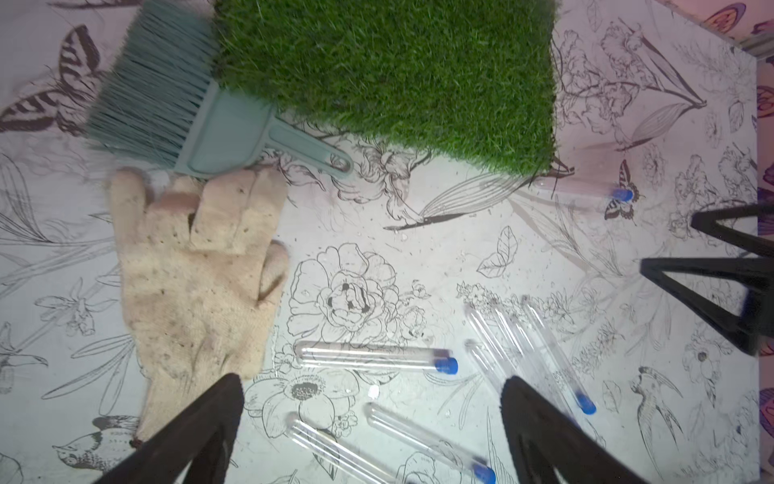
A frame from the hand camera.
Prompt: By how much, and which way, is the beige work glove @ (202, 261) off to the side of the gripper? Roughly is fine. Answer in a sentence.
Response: The left/right gap between the gripper fingers and the beige work glove measures 13 centimeters to the left.

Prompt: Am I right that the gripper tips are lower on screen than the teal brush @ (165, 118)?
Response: Yes.

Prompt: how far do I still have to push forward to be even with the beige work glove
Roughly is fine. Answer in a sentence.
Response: Ignoring sideways offset, the beige work glove is ahead of the fingertips along the gripper's axis by 12 centimeters.

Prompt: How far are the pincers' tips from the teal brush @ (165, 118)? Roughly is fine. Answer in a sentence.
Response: The gap from the gripper tips to the teal brush is around 24 centimeters.

